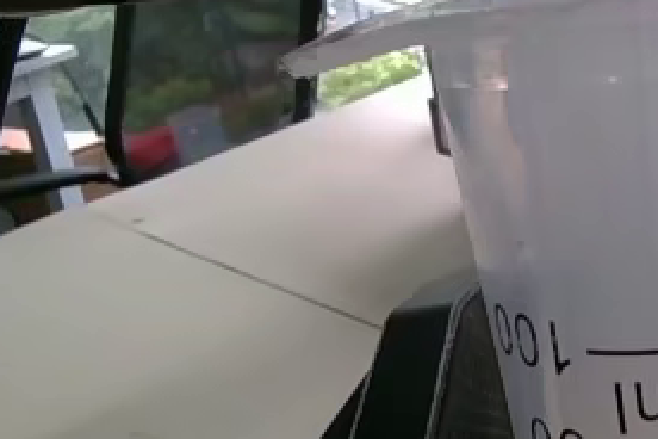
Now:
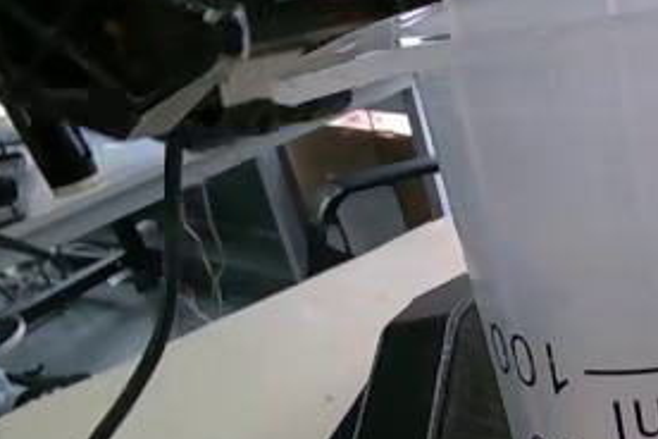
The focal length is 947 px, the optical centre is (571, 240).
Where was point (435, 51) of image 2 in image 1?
moved
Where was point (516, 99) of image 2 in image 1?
moved
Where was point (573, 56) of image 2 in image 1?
moved
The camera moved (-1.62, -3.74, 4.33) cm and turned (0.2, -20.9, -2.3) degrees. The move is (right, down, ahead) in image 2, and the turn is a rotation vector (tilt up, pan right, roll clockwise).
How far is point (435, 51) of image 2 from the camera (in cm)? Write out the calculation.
Same point in image 1: it moved, so can't triangulate
Depth ≈ 7.5 cm
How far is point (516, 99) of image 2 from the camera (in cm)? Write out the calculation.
Same point in image 1: it moved, so can't triangulate
Depth ≈ 7.3 cm
